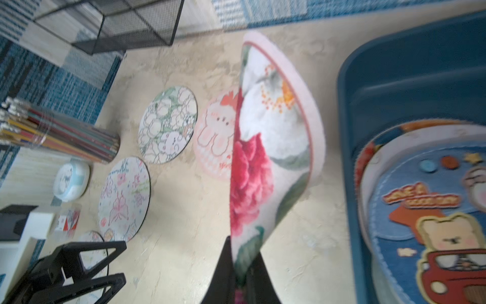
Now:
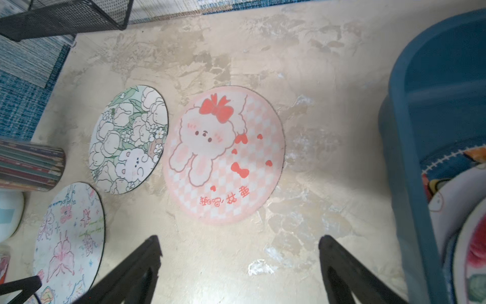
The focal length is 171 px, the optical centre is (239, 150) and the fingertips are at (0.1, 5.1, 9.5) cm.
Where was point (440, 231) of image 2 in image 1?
[374, 174]
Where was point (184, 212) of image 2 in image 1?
[207, 174]
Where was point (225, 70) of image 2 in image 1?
[240, 73]
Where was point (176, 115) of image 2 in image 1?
[203, 106]
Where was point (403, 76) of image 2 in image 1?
[344, 76]
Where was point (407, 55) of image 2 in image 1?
[349, 62]
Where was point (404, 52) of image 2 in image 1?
[347, 60]
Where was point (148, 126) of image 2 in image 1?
[183, 115]
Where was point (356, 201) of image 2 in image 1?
[326, 161]
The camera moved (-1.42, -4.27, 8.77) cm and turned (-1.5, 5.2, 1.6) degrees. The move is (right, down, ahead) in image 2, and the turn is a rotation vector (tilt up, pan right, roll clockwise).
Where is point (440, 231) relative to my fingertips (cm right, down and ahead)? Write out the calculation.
In image 1: (374, 174)
Lens distortion: small
With the camera's turn undone = (374, 174) rotated by (1.5, -5.2, -1.6) degrees = (351, 165)
Parallax in x = 351 - 440 = -89 px
Pixels from centre = 351 - 239 = 112 px
Depth = (focal length * move right - pixels from centre * move ahead) / parallax = (171 * (-1.42) - 112 * 8.77) / (-89) = (-242.82 - 982.24) / (-89) = -1225.06 / (-89) = 13.8 cm
Right of the camera ≈ 16.2 cm
Down from the camera ≈ 6.0 cm
Offset = (right, down, depth) - fingertips = (16.2, 6.0, 13.8) - (0.1, 5.1, 9.5) = (16.1, 0.9, 4.3) cm
Between the fingers? no
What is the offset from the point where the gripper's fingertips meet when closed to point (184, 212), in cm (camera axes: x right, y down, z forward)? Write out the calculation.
In image 1: (207, 174)
Lens distortion: small
With the camera's turn undone = (207, 174) rotated by (1.5, -5.2, -1.6) degrees = (191, 171)
Parallax in y = 171 - 212 = -41 px
Pixels from centre = 171 - 150 = 21 px
Depth = (focal length * move down - pixels from centre * move ahead) / parallax = (171 * (-4.27) - 21 * 8.77) / (-41) = (-730.17 - 184.17) / (-41) = -914.34 / (-41) = 22.3 cm
Right of the camera ≈ -7.3 cm
Down from the camera ≈ 7.5 cm
Offset = (right, down, depth) - fingertips = (-7.3, 7.5, 22.3) - (0.1, 5.1, 9.5) = (-7.4, 2.4, 12.8) cm
Between the fingers? no
